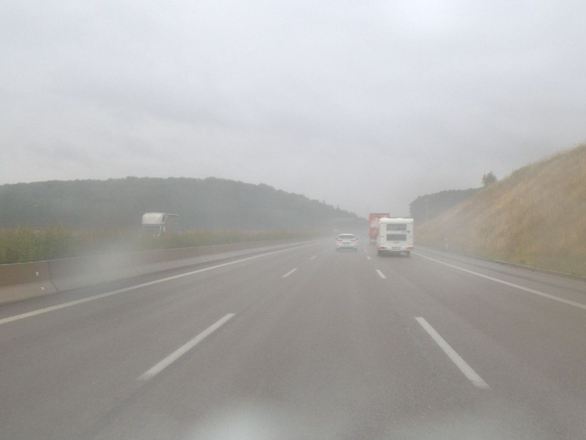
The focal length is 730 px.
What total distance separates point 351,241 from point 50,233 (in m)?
40.3

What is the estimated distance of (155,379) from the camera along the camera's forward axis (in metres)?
7.88

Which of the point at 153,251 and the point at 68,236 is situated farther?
the point at 153,251

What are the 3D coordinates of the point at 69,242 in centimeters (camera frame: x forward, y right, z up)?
(2105, -625, -61)

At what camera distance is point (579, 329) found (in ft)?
38.3

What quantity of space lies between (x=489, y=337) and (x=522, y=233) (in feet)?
148

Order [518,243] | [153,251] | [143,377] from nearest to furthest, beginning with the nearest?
[143,377]
[153,251]
[518,243]

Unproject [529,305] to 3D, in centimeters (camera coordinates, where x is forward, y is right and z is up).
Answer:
(1550, 516, -178)

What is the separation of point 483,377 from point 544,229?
42.4 metres

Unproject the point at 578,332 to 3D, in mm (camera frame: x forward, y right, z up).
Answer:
(11022, 4445, -1680)

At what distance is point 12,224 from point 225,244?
83.3ft

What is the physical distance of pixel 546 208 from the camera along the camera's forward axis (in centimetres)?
5569

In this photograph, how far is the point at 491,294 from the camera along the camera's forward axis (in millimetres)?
18438

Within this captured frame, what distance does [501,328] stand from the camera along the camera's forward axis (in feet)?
38.6

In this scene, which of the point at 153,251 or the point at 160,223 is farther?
the point at 160,223

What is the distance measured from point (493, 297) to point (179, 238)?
65.3 feet

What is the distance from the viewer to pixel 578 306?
1523 centimetres

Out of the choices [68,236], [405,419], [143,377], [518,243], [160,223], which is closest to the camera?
[405,419]

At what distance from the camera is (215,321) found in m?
13.0

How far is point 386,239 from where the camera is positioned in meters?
46.9

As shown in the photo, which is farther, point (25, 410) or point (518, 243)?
point (518, 243)

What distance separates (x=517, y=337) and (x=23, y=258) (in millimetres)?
11503

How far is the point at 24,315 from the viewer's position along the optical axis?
14.0 meters
